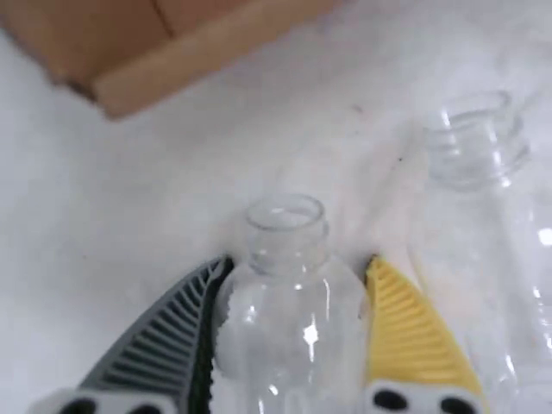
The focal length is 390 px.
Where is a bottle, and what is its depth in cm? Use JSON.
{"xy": [290, 318], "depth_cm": 12.4}
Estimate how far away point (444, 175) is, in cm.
13.9
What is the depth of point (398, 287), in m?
0.132
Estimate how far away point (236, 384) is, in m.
0.125
